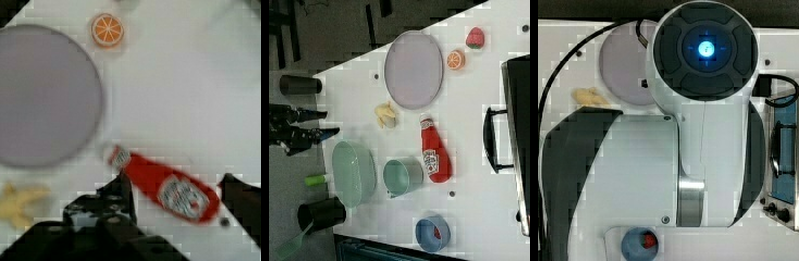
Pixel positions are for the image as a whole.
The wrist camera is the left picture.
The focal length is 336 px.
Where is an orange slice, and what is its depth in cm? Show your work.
Position in the image: (107, 29)
Opposite edges: (90, 31), (123, 31)
Size in the image = 123 - 90 = 33 px
Physical size: about 5.5 cm
Distance from the camera = focal length * physical size / size in the image = 336 * 5.5 / 33 = 56.0 cm
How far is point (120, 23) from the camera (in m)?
0.572
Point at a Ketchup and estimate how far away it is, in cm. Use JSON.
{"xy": [169, 188], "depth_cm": 51.8}
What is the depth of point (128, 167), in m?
0.547
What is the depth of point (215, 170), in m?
0.574
